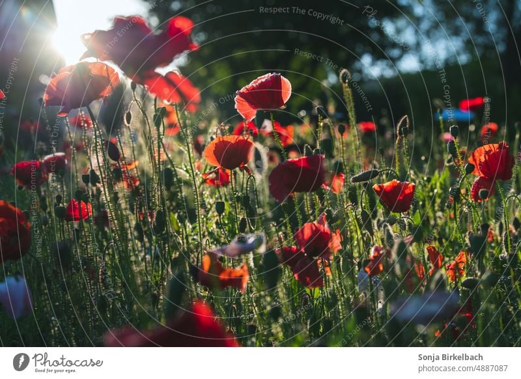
What's the z-distance of the red poppy flower at x=176, y=333 from the camera?
Options: 30 centimeters | 52 centimeters
52 centimeters
At what distance from the camera does the orange flower at x=80, y=86 appear?
Options: 69 centimeters | 116 centimeters
69 centimeters
How long is the orange flower at x=80, y=86 at its longest point?
Options: 6 centimeters | 2 centimeters | 13 centimeters | 3 centimeters
6 centimeters
What size is the red poppy flower at x=176, y=333 along its longest edge?
Options: 16 centimeters | 4 centimeters | 8 centimeters | 32 centimeters
8 centimeters
I want to know how far the orange flower at x=80, y=86 is from the red poppy flower at x=176, y=333.
Options: 41 centimeters | 26 centimeters
26 centimeters
